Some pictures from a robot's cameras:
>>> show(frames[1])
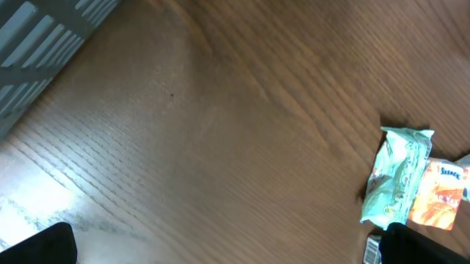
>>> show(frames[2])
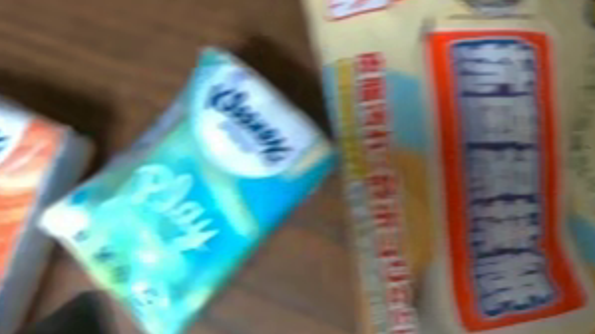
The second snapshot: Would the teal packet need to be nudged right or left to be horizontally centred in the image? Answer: Right.
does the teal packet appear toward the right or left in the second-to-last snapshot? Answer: Right.
